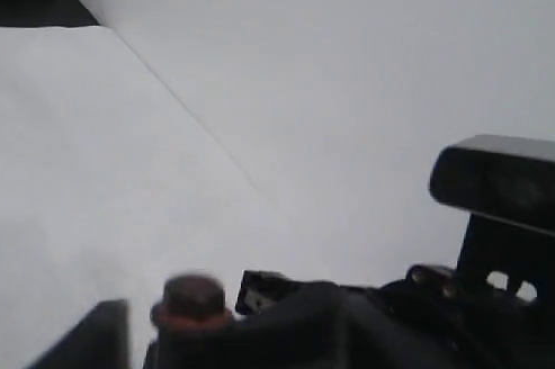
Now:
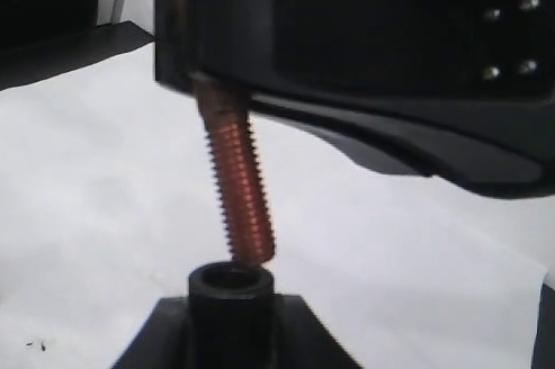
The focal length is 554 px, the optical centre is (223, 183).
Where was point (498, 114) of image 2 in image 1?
out of view
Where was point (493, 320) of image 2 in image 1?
out of view
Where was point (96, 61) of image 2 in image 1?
[32, 25]
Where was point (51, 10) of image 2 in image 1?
out of view
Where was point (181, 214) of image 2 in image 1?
[99, 214]
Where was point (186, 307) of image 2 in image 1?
on the gripper
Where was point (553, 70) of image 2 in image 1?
moved
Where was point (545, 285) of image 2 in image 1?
hidden
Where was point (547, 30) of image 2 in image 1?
moved
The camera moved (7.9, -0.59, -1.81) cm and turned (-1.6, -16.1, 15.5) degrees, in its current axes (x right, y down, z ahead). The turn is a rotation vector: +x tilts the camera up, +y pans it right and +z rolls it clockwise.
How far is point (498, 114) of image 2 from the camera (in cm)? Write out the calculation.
Same point in image 1: out of view, so can't triangulate
Depth by eye: about 10.0 cm
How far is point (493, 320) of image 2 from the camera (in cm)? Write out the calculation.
Same point in image 1: out of view, so can't triangulate
Depth by eye: about 55.1 cm
